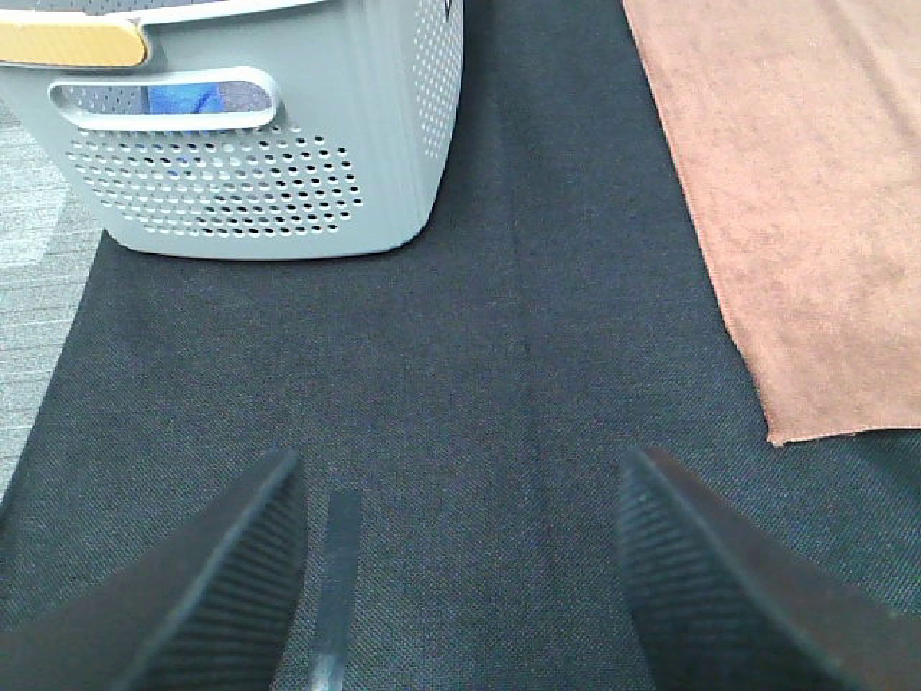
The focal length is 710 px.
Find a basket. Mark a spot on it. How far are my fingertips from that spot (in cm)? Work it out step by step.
Where the fingertips would meet: at (457, 500), depth ≈ 12.1 cm
Basket: at (272, 144), depth ≈ 37.9 cm
Ahead = object depth - fingertip depth = 37.9 - 12.1 = 25.8 cm
Right of the fingertips ≈ -9.8 cm
Down from the fingertips ≈ -12.2 cm
Total distance = sqrt(ahead^2 + right^2 + down^2) = sqrt(25.8^2 + (-9.8)^2 + (-12.2)^2) = 30.2 cm
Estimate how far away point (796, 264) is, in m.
0.429
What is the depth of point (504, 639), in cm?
31.7
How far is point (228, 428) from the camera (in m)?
0.392
